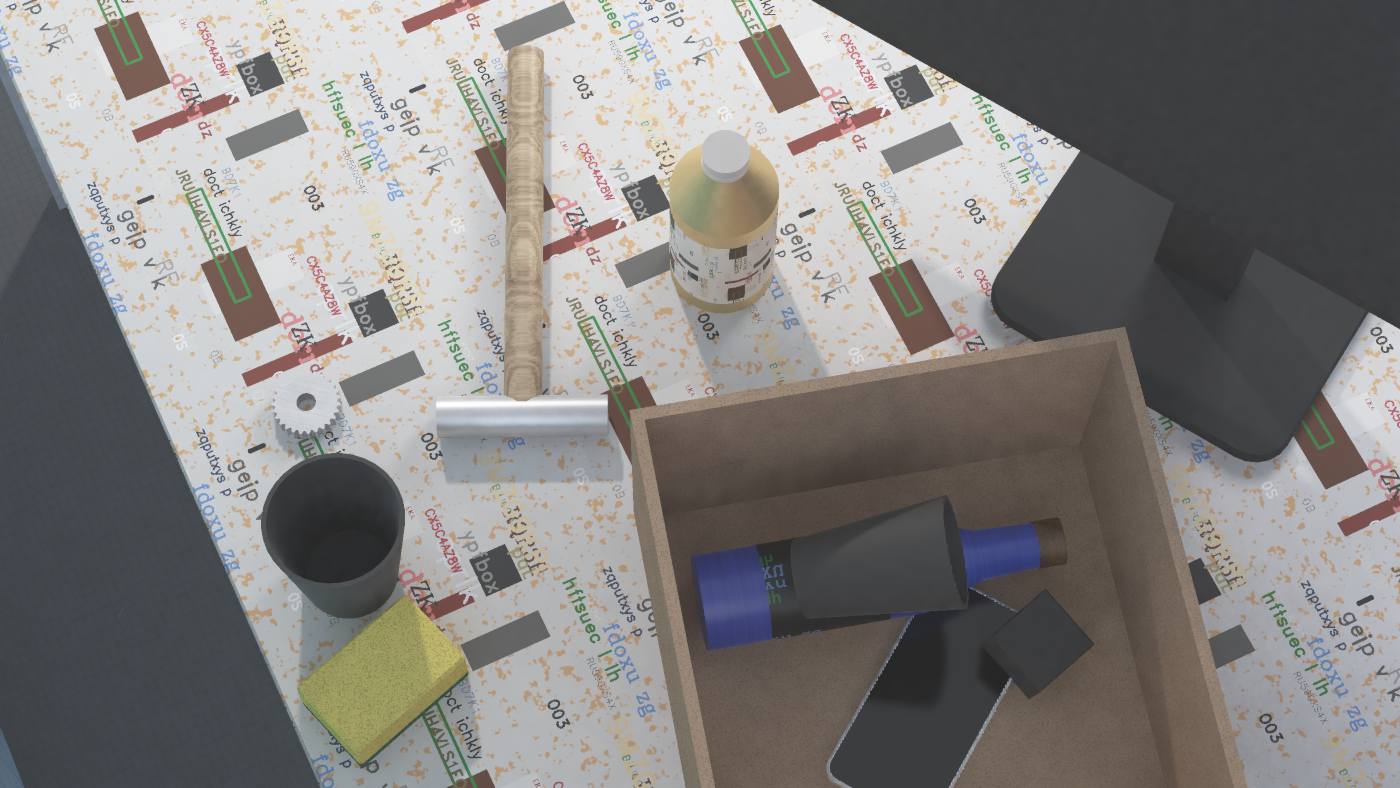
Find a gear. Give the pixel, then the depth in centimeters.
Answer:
(312,417), 183.8 centimeters

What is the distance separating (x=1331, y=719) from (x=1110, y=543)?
17.5cm

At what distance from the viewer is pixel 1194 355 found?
1.861 m

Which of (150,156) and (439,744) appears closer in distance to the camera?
(439,744)

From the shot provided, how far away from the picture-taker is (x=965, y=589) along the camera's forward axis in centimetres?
171.5

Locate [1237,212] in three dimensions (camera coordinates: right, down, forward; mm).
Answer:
(332, -112, 1752)

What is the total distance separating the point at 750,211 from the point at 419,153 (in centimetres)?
27.5

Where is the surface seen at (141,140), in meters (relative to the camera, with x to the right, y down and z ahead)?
(-0.379, -0.172, 1.928)

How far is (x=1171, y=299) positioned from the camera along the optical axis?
187.6 centimetres

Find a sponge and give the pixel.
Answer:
(383, 680)

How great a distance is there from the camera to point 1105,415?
1751 mm

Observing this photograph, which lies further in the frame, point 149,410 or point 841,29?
point 149,410

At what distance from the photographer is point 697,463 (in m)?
1.748

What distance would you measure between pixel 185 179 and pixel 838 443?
493 millimetres

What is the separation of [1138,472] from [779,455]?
0.224m

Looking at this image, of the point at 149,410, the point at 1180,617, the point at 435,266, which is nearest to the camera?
the point at 1180,617

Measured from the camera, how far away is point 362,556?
1.809 metres

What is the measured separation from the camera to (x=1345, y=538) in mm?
1823

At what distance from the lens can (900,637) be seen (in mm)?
1783
